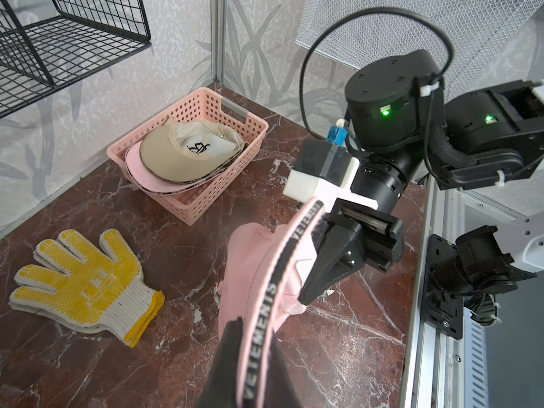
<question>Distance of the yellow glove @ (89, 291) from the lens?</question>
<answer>That's 37.5 centimeters.</answer>
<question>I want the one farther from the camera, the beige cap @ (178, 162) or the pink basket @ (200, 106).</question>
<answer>the pink basket</answer>
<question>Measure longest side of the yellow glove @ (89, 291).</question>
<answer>23.3 centimeters.</answer>
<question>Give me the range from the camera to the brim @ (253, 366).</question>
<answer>The camera is 6.0 centimeters from the brim @ (253, 366).</answer>
